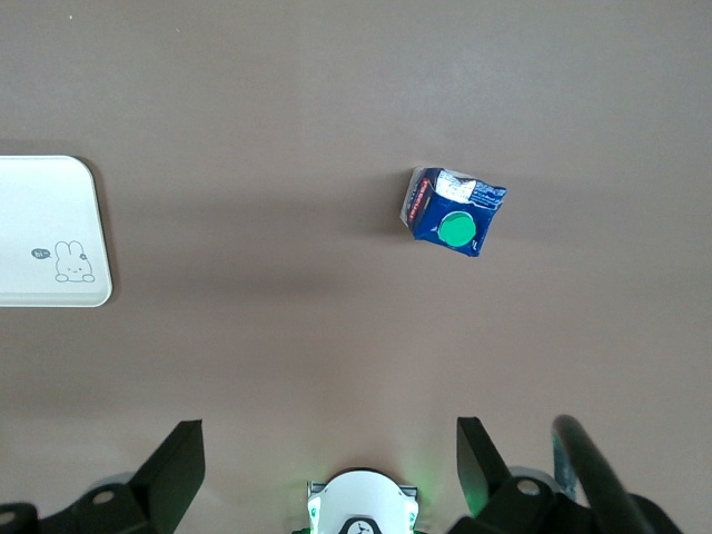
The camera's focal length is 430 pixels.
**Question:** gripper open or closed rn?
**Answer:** It looks open, with the two dark fingers well apart.

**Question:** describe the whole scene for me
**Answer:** The view looks down on a mostly bare, grey-brown surface with soft shadows. A blue carton with a green cap sits right of centre, and a white rounded item with a cartoon rabbit on it is cut off by the left edge. Black gripper parts and a white rounded device with a green glow show at the bottom.

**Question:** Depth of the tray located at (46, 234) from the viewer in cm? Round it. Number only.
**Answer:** 61

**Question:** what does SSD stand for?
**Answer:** Solid-state drive

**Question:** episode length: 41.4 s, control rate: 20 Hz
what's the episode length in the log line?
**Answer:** The episode length is 41.4 s.

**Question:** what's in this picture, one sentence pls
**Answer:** A wrist-camera view of a plain greyish surface with a blue carton that has a green cap, part of a white tray-like item with a bunny drawing, and dark gripper parts along the bottom.

